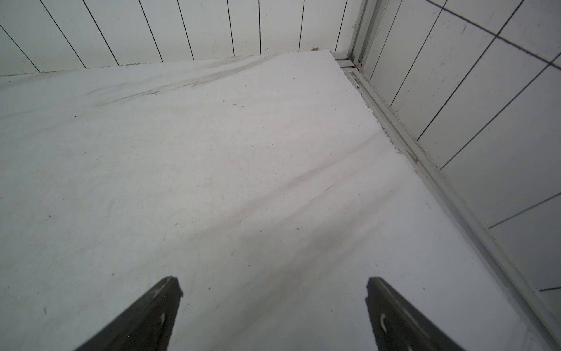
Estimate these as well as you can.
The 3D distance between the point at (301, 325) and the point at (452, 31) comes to 35.5 cm.
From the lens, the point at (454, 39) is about 24.5 cm away.
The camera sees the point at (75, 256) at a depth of 15.9 cm.
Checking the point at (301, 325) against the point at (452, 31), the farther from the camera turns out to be the point at (452, 31).
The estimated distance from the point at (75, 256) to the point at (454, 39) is 45.4 cm.
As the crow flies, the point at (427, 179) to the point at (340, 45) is 29.0 cm.
